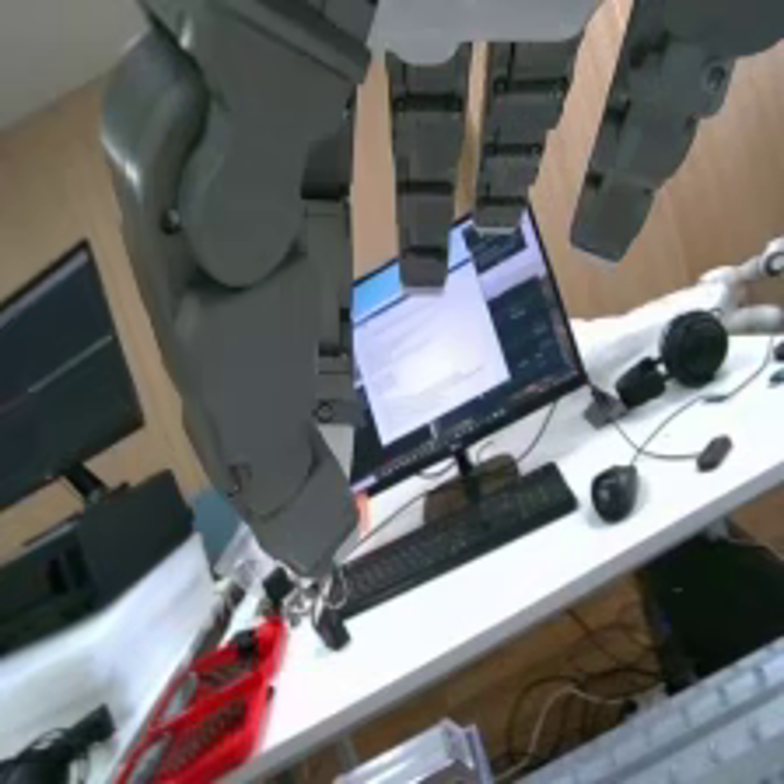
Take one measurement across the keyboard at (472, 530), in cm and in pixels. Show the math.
Real size ≈ 39.0 cm
Opposite edges: (348, 593), (564, 485)
Size in the image = √((564 - 348)² + (593 - 485)²) = 241 px
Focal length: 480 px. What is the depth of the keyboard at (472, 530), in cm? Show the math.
Depth = focal length × real size / size in the image = 480 × 39.0 / 241 = 77.7 cm
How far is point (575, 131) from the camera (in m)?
2.431
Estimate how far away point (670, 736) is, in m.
0.292
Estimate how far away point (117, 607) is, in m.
0.916
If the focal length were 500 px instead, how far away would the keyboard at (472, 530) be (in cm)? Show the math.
Depth = focal length × real size / size in the image = 500 × 39.0 / 241 = 80.9 cm
